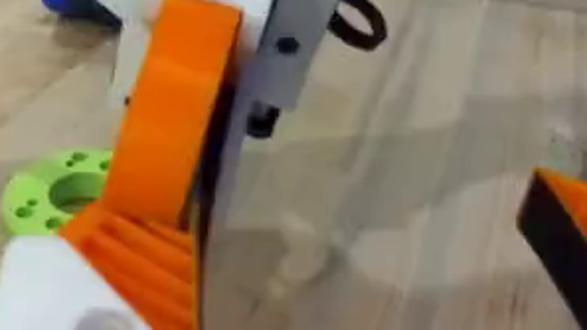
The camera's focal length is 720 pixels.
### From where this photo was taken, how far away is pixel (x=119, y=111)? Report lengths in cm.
50.3

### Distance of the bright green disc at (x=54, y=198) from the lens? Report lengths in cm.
40.1

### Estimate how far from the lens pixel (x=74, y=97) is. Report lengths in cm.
50.9

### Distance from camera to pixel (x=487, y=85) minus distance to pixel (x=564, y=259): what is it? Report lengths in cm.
40.8

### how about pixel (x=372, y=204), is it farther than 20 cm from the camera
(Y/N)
Y

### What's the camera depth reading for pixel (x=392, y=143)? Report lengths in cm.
51.5

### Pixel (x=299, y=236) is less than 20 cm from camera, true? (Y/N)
N

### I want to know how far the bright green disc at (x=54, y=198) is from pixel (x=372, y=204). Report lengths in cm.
19.4

